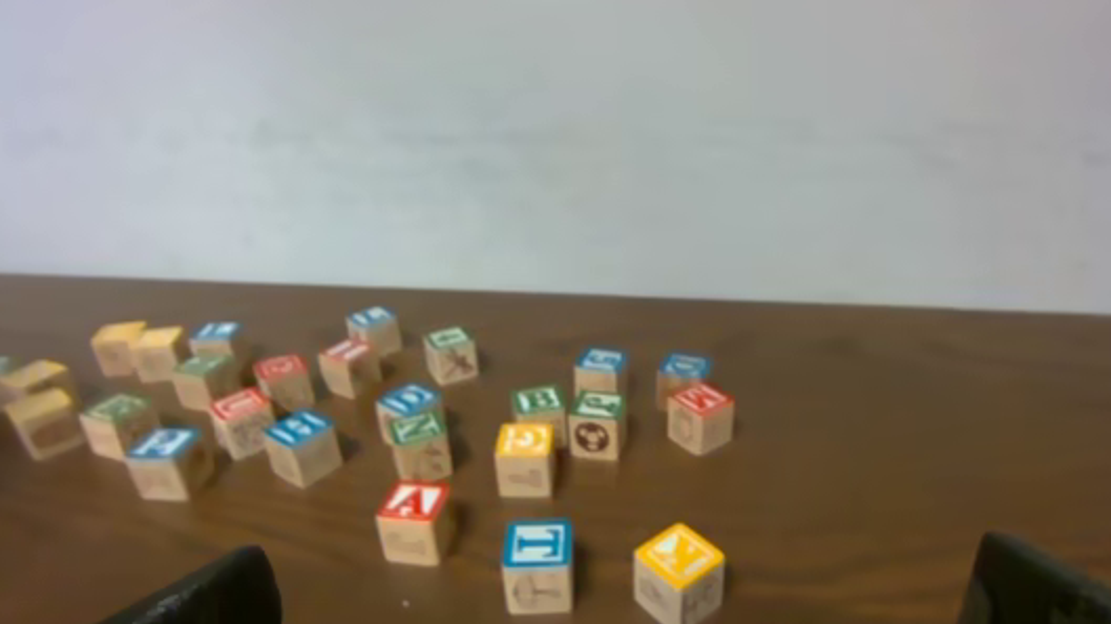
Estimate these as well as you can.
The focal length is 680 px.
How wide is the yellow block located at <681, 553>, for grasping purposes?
Measured across, the yellow block located at <681, 553> comes to 28 mm.
